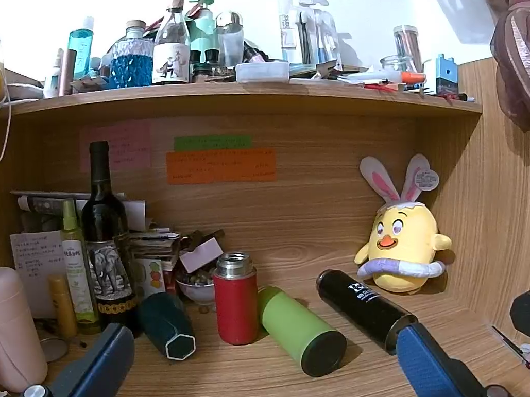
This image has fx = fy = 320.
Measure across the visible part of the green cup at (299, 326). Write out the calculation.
Real size ≈ 5.8 cm
Edge pixels: (284, 348), (310, 312)
Size in the image = √((310 − 284)² + (348 − 312)²) = 44 px
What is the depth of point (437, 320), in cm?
47.1
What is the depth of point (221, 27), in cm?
42.4
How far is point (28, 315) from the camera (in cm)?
30.1
